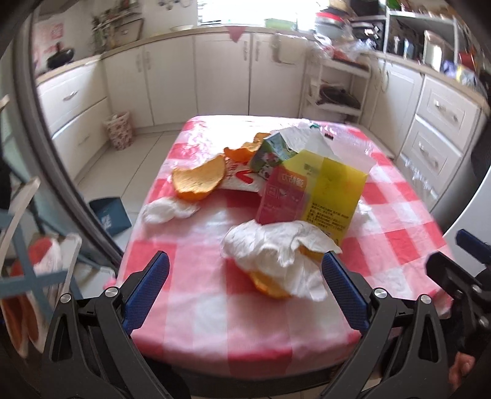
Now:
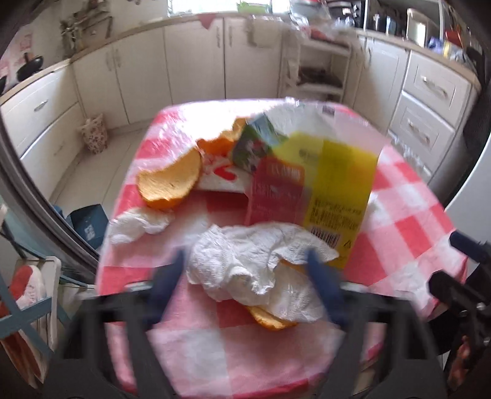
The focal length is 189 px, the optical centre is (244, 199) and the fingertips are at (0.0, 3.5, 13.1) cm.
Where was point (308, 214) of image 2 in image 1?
[306, 213]
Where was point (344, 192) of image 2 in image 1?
[336, 200]
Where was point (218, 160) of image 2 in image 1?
[239, 167]
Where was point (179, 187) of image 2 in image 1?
[205, 184]
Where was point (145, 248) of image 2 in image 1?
[173, 229]
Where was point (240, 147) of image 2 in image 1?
[257, 157]
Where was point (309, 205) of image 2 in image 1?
[307, 207]
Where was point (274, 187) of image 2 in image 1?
[282, 190]
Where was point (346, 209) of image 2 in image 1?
[336, 213]
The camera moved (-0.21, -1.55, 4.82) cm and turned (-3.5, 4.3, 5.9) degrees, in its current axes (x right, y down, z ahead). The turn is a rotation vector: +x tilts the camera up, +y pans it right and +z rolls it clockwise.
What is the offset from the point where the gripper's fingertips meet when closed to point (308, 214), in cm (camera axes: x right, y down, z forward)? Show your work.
In image 1: (306, 213)
Lens distortion: small
With the camera's turn undone = (306, 213) rotated by (3.5, -4.3, -5.9) degrees = (291, 196)
Parallax in y = 196 − 214 = -18 px
Pixels from centre = 196 − 199 = -3 px
Depth = (focal length × move down − pixels from centre × move ahead) / parallax = (189 × (-1.55) − (-3) × 4.82) / (-18) = (-292.95 − (-14.46)) / (-18) = -278.49 / (-18) = 15.5 cm
Right of the camera ≈ 5.5 cm
Down from the camera ≈ 1.2 cm
Offset = (right, down, depth) − fingertips = (5.5, 1.2, 15.5) − (0.0, 3.5, 13.1) = (5.5, -2.3, 2.4) cm
Between the fingers? no
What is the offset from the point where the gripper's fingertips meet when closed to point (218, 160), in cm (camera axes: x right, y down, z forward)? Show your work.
In image 1: (239, 167)
Lens distortion: small
With the camera's turn undone = (239, 167) rotated by (3.5, -4.3, -5.9) degrees = (221, 156)
Parallax in y = 156 − 160 = -4 px, too small to triangulate
Depth ≈ 19.7 cm
Right of the camera = (x − centre x) × depth / focal length = (218 − 244) × 19.7 / 189 = -2.7 cm
Down from the camera = (y − centre y) × depth / focal length = (160 − 199) × 19.7 / 189 = -4.1 cm
Offset = (right, down, depth) − fingertips = (-2.7, -4.1, 19.7) − (0.0, 3.5, 13.1) = (-2.7, -7.6, 6.6) cm
Between the fingers? no
